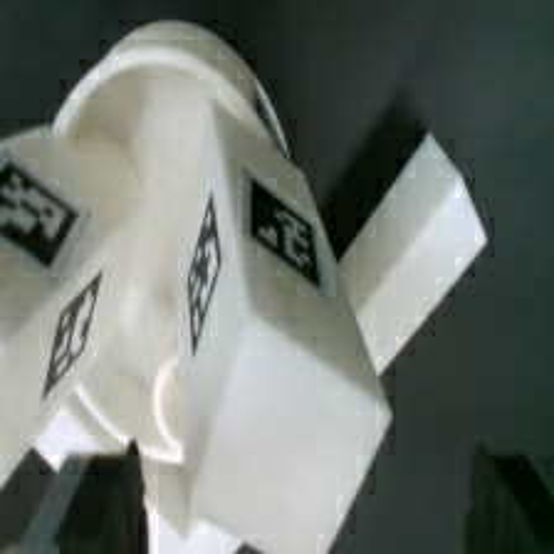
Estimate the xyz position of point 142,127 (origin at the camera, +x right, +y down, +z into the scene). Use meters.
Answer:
(-0.055, -0.032, 0.155)

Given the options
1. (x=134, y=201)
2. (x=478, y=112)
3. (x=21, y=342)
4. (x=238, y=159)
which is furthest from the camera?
(x=478, y=112)

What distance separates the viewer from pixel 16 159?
0.117 m

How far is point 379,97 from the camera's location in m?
0.164

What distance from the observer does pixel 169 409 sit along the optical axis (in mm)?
178

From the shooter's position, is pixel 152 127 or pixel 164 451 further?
pixel 164 451

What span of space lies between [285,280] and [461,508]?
0.639ft

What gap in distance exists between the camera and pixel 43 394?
0.372 feet

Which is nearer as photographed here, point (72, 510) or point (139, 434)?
point (72, 510)

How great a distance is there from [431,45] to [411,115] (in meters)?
0.017

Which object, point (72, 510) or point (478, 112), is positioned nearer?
point (72, 510)

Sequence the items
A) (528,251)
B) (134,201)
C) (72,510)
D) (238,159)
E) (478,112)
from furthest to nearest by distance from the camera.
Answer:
(528,251), (478,112), (134,201), (238,159), (72,510)

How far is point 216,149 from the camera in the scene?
0.365 feet

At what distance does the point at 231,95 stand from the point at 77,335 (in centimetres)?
6.6

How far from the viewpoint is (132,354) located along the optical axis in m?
0.187

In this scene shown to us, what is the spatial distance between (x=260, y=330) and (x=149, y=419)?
5.38 inches

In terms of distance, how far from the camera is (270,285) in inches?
3.39

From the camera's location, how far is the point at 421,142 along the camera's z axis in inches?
6.72

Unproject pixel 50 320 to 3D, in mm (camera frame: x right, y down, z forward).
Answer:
(-60, 7, 103)

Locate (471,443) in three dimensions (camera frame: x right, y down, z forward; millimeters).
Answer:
(107, 54, 221)

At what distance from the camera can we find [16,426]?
10.3 centimetres

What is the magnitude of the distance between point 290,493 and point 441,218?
0.090 meters
